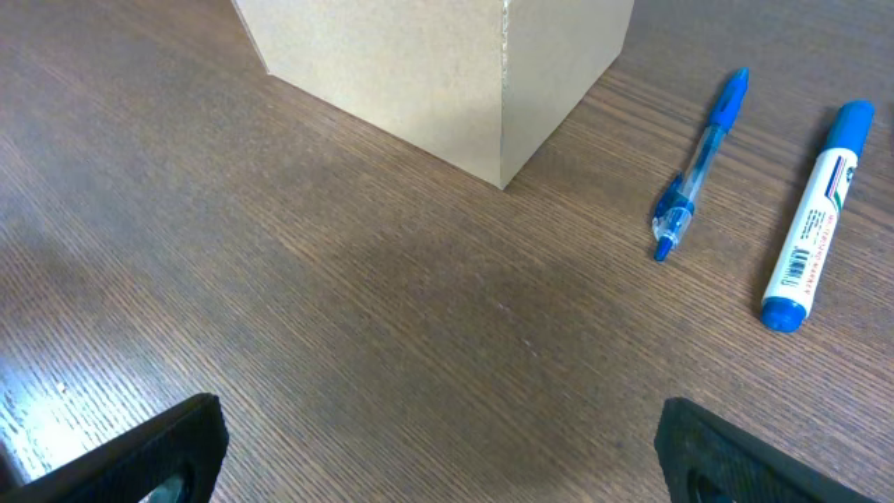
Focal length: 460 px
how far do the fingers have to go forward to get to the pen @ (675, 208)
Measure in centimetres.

13.1 centimetres

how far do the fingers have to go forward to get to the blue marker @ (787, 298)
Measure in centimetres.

8.3 centimetres

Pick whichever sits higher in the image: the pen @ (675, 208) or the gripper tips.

the pen @ (675, 208)

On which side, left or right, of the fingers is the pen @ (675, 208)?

right

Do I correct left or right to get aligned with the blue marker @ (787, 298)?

right

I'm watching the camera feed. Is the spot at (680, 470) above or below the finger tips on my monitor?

below

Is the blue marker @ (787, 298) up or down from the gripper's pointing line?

down

